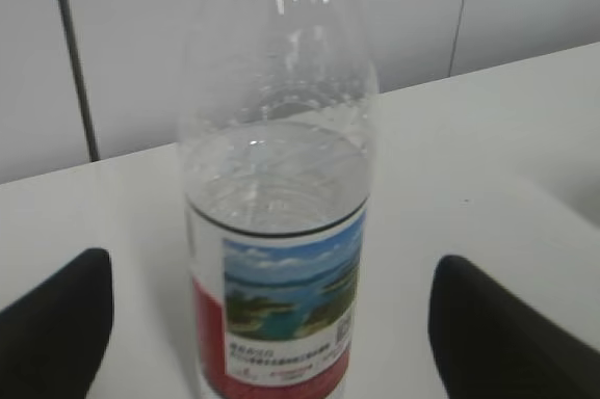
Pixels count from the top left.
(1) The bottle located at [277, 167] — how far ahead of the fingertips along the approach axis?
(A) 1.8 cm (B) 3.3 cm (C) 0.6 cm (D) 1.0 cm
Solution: B
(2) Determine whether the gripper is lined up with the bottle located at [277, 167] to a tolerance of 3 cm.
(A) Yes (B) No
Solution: A
